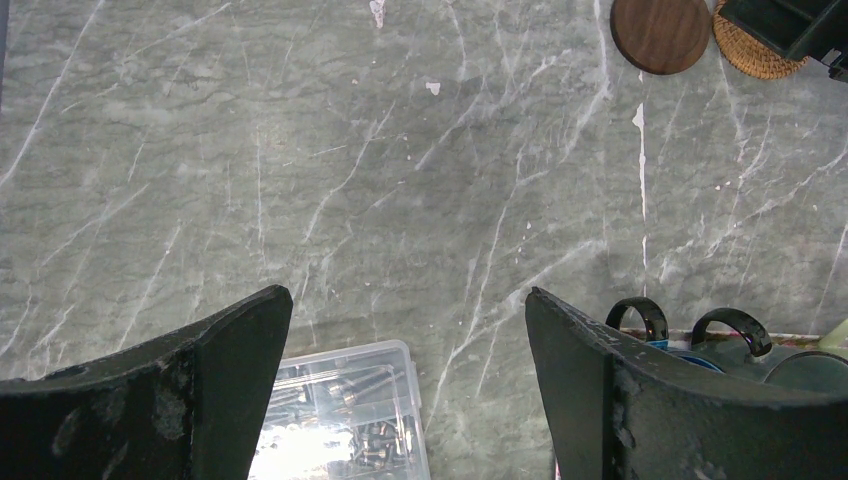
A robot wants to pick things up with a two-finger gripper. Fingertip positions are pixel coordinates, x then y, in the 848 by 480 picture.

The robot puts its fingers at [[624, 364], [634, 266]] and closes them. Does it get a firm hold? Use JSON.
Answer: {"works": true}

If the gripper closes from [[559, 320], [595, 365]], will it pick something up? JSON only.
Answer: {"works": false, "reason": "misses"}

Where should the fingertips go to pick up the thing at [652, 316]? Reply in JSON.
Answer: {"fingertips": [[620, 273], [642, 358]]}

